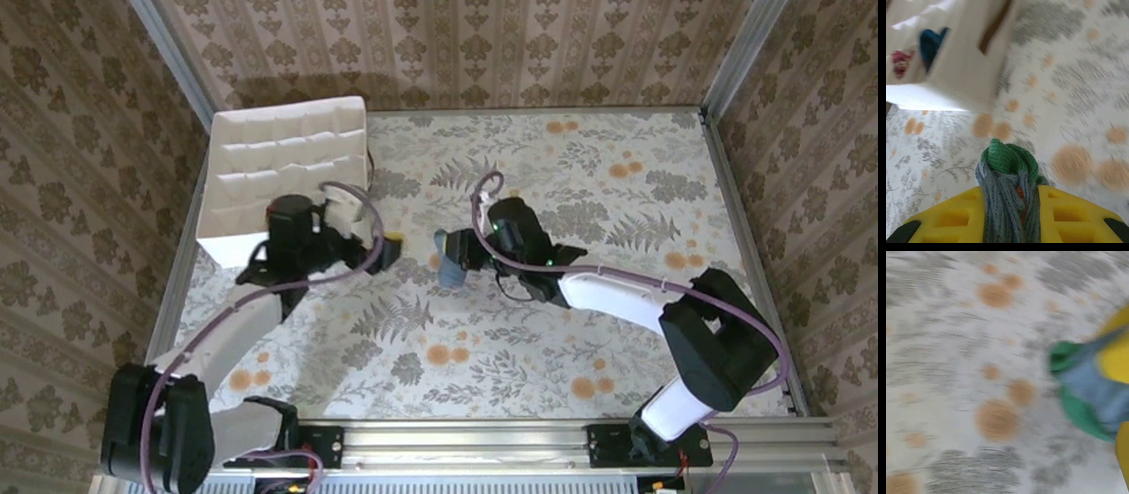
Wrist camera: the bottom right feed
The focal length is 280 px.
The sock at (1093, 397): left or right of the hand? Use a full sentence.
To grasp the sock at (1093, 397), the jaws have to slide right.
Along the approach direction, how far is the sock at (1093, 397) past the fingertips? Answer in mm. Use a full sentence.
Along the tool axis, the sock at (1093, 397) sits beyond the tool tip by 66 millimetres.
